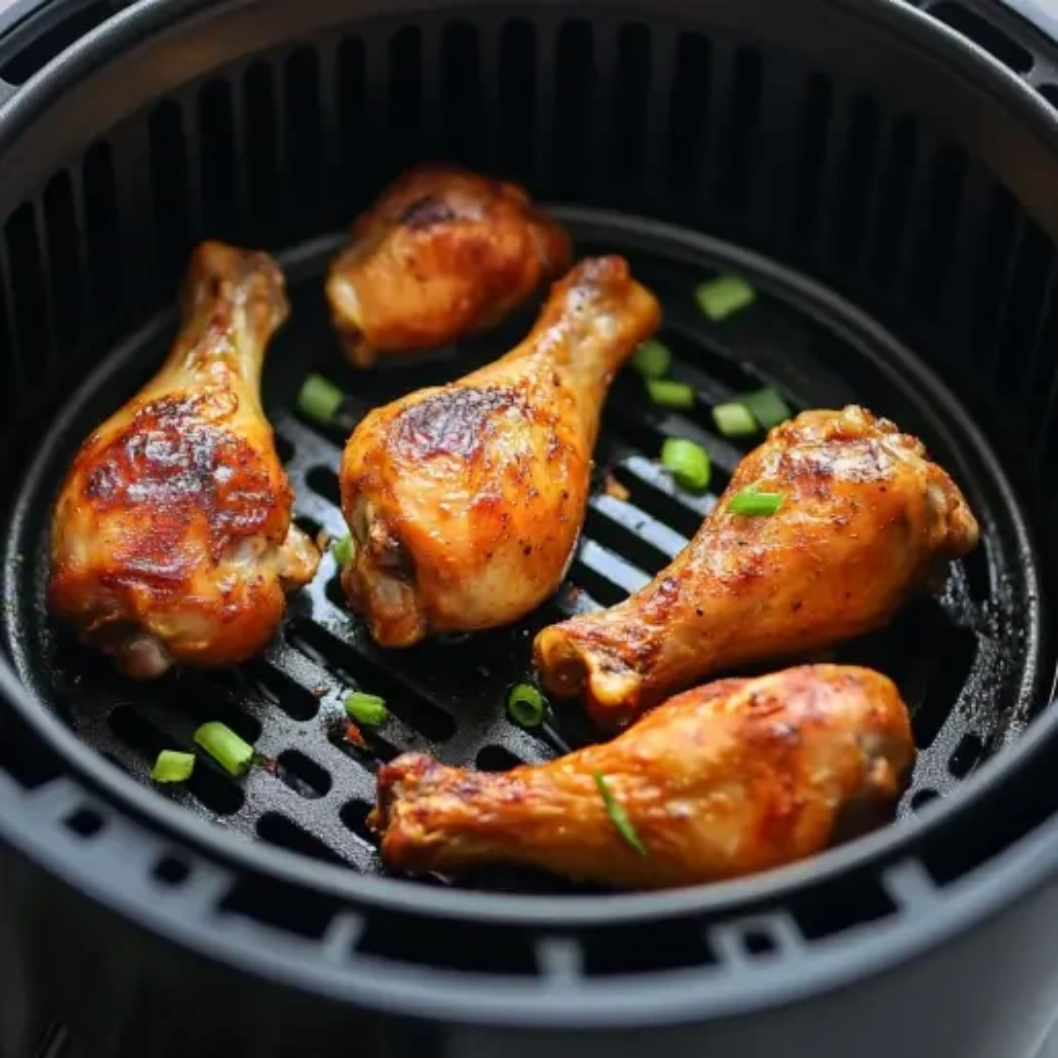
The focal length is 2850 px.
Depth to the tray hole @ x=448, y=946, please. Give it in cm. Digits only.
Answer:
54
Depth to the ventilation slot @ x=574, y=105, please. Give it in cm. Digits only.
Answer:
76
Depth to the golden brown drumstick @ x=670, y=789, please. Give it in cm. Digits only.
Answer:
58
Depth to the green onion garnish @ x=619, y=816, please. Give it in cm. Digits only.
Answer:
58
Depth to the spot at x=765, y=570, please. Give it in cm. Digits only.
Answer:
63
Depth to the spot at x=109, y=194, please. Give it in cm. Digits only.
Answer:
71
